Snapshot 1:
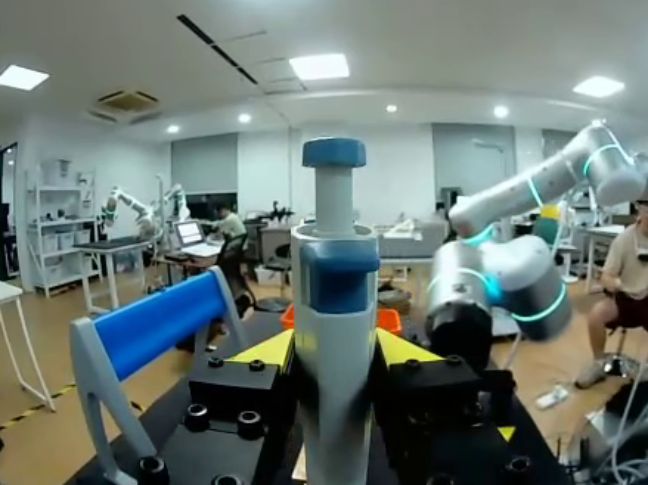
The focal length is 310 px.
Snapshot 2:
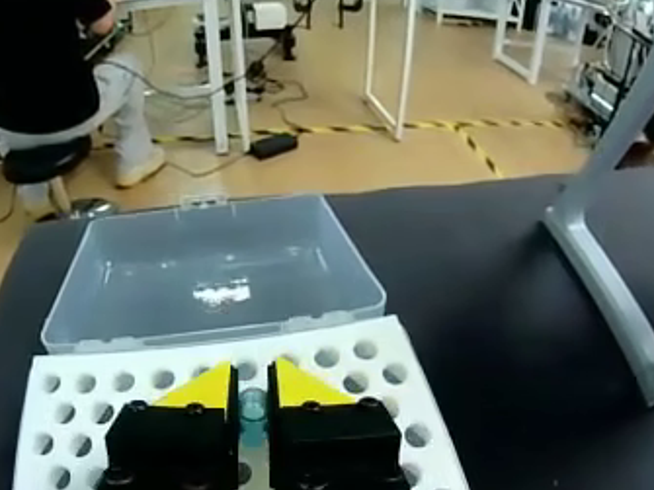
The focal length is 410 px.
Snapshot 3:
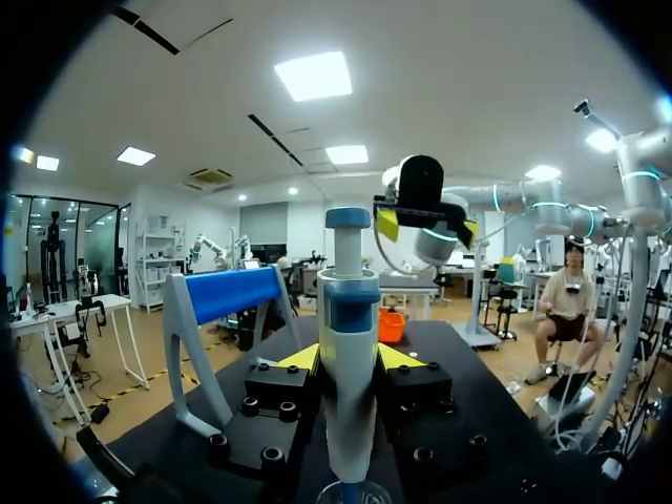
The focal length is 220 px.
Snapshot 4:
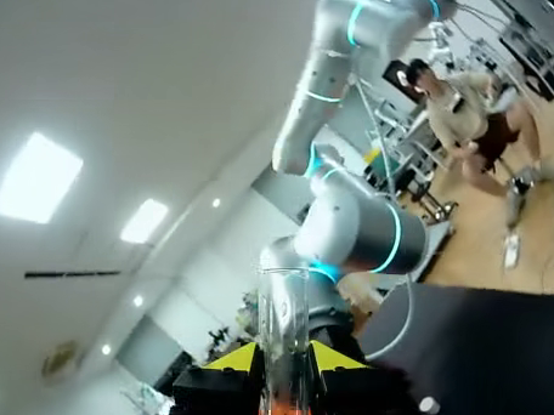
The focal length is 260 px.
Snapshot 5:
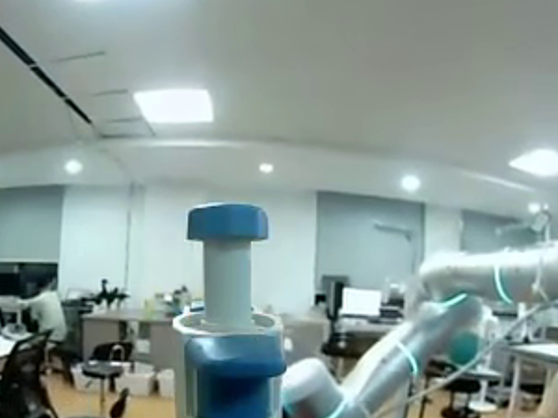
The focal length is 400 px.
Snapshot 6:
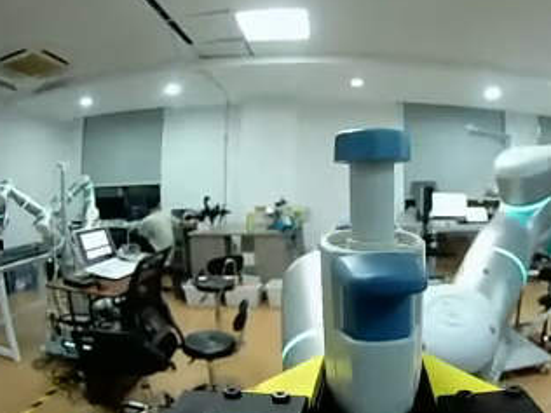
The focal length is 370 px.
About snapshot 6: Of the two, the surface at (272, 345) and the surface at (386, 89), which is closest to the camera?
The surface at (272, 345) is in front.
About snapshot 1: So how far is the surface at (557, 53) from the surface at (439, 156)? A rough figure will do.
Estimated: 3.0 meters.
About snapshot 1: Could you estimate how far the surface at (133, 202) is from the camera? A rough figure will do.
The surface at (133, 202) sits about 2.5 meters away.
